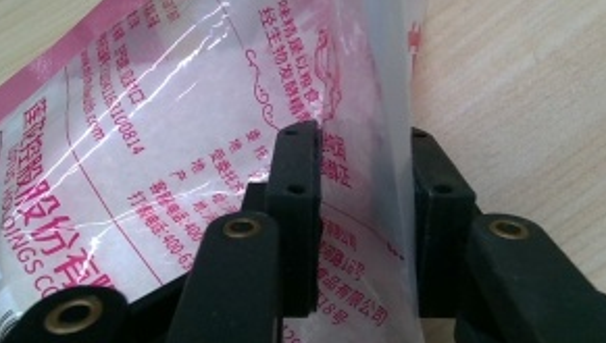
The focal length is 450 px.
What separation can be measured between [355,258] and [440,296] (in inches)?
0.73

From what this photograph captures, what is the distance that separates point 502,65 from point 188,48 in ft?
0.300

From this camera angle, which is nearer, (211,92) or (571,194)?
(571,194)

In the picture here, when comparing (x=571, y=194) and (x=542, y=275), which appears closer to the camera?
(x=542, y=275)

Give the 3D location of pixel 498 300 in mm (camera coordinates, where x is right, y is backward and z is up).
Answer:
(26, -60, -17)

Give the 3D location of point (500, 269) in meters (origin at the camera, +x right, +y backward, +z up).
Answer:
(0.028, -0.062, -0.014)

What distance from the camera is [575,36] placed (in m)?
0.119

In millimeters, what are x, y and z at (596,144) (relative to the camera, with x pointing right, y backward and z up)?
(71, -105, 7)

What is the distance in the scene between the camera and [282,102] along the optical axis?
124 mm

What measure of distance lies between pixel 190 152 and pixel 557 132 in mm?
95

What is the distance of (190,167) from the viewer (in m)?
0.122

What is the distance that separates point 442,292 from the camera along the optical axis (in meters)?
0.079

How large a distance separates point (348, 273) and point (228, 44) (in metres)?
0.080

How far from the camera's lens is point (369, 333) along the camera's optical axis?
85mm

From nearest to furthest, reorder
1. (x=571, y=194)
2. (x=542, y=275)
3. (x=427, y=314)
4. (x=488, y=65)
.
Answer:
(x=542, y=275), (x=427, y=314), (x=571, y=194), (x=488, y=65)

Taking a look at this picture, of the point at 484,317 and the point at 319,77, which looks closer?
the point at 484,317

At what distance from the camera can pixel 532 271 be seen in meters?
0.061

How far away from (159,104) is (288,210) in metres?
0.072

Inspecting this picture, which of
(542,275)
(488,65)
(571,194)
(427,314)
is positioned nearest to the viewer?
(542,275)

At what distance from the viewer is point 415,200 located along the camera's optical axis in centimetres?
8.1

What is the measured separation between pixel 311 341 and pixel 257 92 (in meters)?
0.070

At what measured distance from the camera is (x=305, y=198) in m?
0.076

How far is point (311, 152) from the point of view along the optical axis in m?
0.091
